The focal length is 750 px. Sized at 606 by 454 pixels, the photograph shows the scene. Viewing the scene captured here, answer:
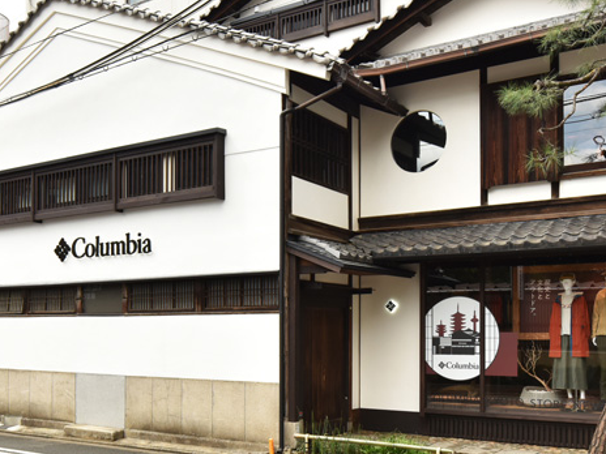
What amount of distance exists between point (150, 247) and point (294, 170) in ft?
10.8

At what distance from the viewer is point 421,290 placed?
44.3 feet

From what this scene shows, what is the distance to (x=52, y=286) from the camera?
1599cm

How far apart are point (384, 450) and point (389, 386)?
8.87 feet

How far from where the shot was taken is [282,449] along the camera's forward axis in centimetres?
1217

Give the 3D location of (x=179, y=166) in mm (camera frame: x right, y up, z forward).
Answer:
(-2286, 1126, 13899)

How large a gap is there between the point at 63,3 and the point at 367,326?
925cm

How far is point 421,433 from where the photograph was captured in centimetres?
1332

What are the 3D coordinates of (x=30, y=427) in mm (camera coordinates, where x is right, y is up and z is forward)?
(-5804, -4273, 16052)

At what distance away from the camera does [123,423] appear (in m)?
14.5

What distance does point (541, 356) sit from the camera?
493 inches

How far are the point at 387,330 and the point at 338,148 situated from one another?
140 inches

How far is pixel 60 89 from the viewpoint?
1583 centimetres

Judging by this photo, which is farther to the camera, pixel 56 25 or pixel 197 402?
pixel 56 25

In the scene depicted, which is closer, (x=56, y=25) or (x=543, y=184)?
(x=543, y=184)

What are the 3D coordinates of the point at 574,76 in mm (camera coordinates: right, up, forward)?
(4505, 2507, 12402)

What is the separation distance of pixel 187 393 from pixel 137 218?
3.48 meters

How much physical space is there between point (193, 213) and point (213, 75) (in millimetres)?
2532

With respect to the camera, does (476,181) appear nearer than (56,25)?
Yes

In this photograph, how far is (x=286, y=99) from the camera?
12681mm

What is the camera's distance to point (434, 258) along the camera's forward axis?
12552 mm
